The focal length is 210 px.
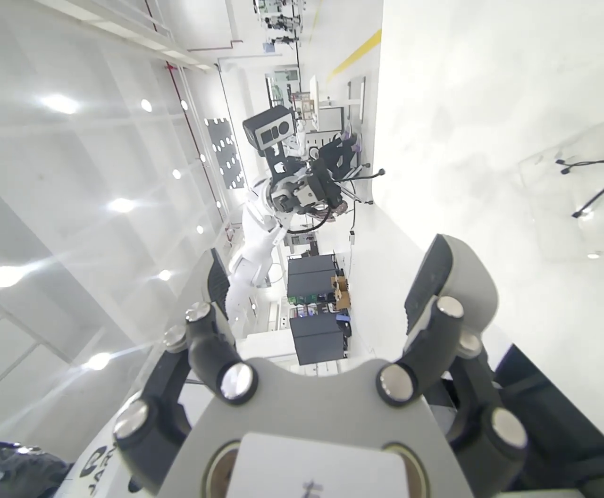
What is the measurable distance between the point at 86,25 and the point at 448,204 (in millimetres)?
7047

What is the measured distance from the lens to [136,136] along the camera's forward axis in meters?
4.822

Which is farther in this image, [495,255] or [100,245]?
[100,245]

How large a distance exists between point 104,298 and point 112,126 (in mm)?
3473

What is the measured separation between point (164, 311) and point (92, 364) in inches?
55.63

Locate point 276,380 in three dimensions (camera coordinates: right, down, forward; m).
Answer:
(-0.012, 0.041, 0.058)

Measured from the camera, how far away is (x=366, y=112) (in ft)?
8.173

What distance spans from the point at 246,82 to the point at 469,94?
752.7cm

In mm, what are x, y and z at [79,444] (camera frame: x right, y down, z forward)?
(-3918, 3447, 3340)

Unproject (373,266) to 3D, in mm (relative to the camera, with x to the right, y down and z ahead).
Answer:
(750, 471, 2985)

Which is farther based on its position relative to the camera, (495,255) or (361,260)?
(361,260)

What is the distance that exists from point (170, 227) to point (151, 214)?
55.0 cm

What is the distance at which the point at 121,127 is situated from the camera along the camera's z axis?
4.533 meters

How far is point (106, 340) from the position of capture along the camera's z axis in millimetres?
3917

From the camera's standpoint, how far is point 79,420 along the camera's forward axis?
339.8 cm

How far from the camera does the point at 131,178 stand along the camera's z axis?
4.626m

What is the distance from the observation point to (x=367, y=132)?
253.8cm

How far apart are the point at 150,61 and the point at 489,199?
8.100 meters

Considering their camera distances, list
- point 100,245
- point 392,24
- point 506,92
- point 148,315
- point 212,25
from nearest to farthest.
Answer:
1. point 506,92
2. point 392,24
3. point 100,245
4. point 148,315
5. point 212,25

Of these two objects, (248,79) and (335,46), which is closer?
(335,46)

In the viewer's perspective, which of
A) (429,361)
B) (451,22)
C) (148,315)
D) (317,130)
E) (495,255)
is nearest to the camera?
(429,361)

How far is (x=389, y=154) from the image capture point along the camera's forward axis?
1.812ft

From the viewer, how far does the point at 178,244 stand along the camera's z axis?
17.984 feet
